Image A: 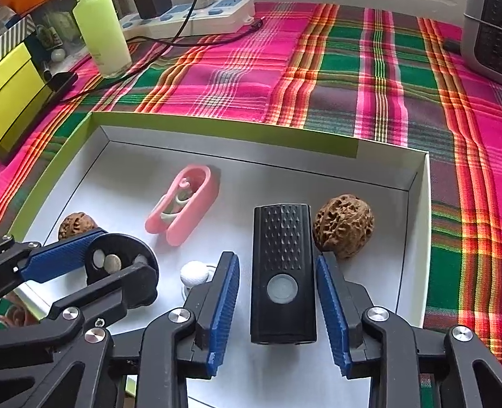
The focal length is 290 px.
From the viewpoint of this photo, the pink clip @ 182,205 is 15.9cm away.
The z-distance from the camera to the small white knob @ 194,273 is 11.7cm.
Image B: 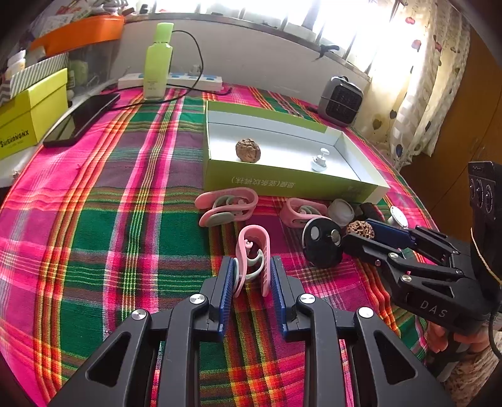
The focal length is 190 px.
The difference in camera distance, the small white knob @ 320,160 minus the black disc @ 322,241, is 8.7cm.
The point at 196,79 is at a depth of 34.4cm.
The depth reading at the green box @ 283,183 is 17.2cm.
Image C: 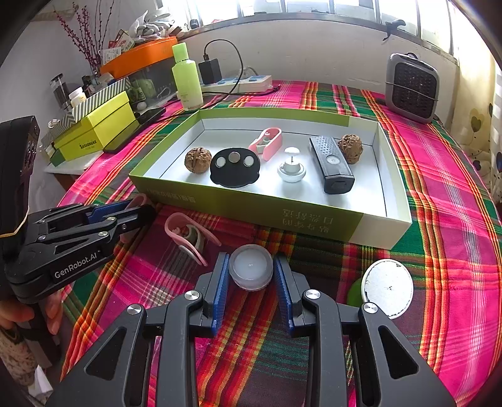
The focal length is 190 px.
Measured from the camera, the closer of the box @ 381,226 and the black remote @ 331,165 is the box.
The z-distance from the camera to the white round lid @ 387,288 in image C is 7.5cm.
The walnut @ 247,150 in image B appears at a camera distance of 18.9cm.
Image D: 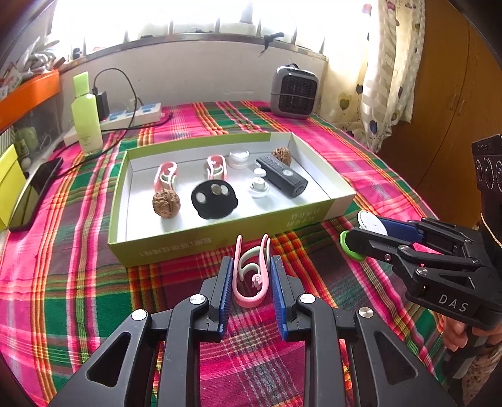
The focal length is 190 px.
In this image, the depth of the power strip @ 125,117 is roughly 31.0cm.
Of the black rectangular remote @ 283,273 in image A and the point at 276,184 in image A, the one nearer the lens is the black rectangular remote @ 283,273 in image A.
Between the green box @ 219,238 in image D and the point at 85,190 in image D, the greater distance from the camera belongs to the point at 85,190 in image D.
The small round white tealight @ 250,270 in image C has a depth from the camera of 11.4cm.
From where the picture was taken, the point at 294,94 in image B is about 60.0cm away.
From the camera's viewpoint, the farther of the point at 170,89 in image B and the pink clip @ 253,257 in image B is the point at 170,89 in image B.
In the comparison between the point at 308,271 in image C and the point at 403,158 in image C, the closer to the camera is the point at 308,271 in image C.
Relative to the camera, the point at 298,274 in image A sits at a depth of 11.8cm.
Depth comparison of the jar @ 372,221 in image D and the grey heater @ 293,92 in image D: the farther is the grey heater.
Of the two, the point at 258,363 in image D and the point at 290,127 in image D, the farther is the point at 290,127 in image D.
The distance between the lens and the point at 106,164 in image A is 21.1cm.
